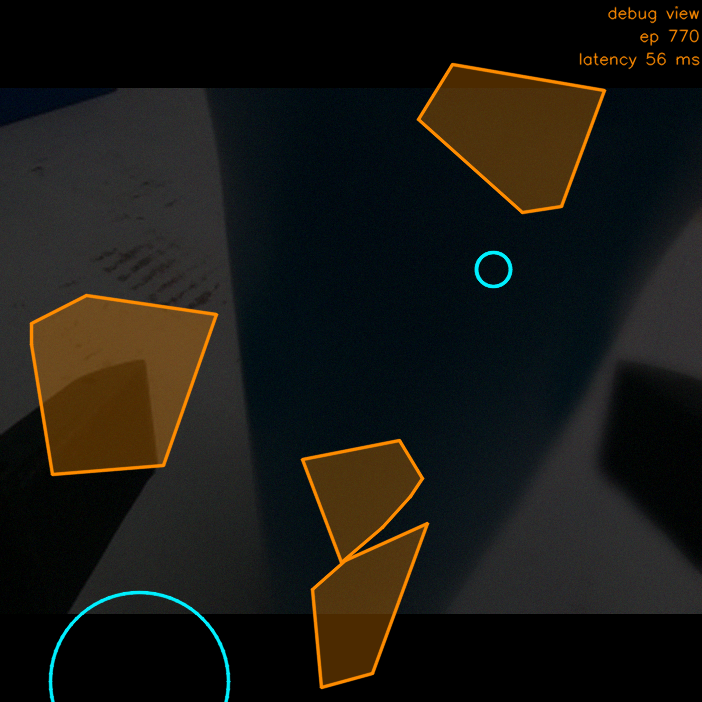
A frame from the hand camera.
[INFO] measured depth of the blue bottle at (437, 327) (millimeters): 40
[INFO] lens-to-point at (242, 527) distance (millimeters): 159
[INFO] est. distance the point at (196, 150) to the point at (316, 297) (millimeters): 349
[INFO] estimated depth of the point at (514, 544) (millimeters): 164
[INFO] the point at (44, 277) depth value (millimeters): 235
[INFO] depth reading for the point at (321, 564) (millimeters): 62
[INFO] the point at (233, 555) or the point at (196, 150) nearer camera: point at (233, 555)
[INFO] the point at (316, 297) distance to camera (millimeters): 42
